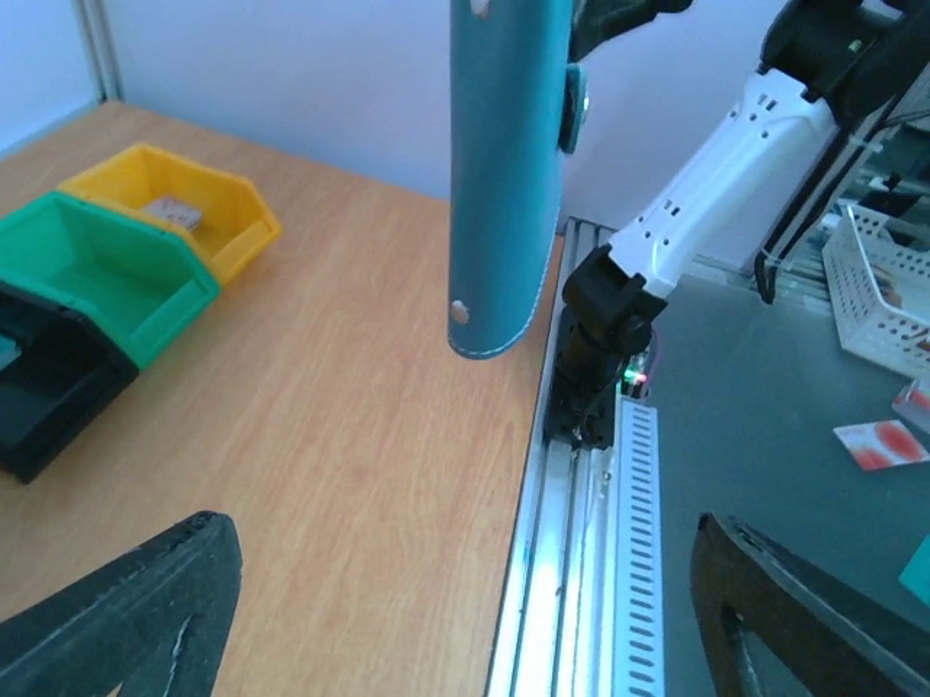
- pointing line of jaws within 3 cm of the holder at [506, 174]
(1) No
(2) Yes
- (1) No
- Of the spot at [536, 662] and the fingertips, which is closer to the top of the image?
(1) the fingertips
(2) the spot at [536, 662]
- (1) the fingertips
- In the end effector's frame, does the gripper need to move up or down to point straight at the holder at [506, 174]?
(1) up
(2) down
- (1) up
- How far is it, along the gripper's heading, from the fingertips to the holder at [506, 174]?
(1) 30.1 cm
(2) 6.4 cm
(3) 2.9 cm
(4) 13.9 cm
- (2) 6.4 cm
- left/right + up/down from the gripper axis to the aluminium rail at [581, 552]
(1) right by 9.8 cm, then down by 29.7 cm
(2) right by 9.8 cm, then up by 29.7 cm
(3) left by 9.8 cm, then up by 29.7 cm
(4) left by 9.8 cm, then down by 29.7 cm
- (1) right by 9.8 cm, then down by 29.7 cm
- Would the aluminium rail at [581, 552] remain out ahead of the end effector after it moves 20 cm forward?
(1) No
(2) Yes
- (2) Yes
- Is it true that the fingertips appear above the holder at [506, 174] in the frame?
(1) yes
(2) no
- (2) no
